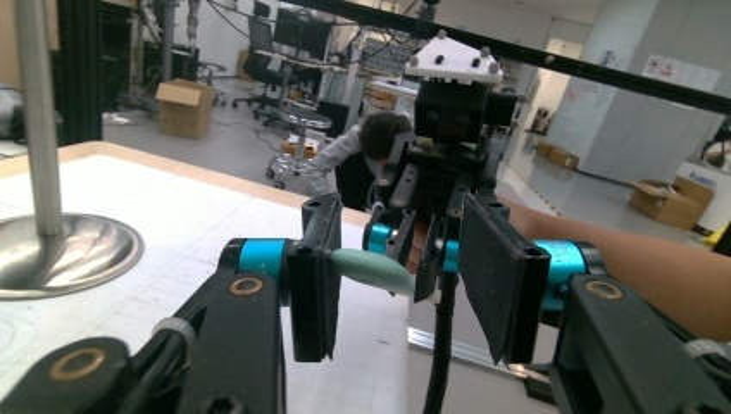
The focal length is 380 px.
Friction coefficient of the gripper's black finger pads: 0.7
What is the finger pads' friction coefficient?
It is 0.7.
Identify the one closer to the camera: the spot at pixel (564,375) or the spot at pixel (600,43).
spot at pixel (564,375)
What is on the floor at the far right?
It is an open cardboard box.
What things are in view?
Robot grippers, a green oval object, a white-topped table, a metal pole on a round base, cardboard boxes, a stool, an office chair and a person are in view.
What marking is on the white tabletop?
It has faint thin lines drawn across it.
